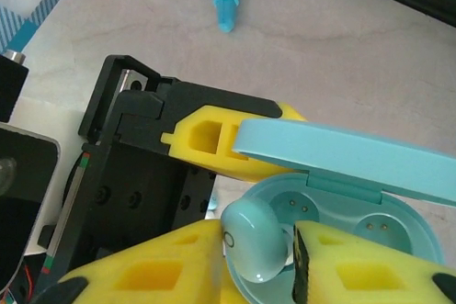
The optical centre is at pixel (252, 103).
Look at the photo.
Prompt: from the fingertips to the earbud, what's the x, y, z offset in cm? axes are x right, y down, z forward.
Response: [-0.1, -0.2, -0.6]

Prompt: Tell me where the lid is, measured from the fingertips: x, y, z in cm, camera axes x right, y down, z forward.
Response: [1.7, -2.4, -2.1]

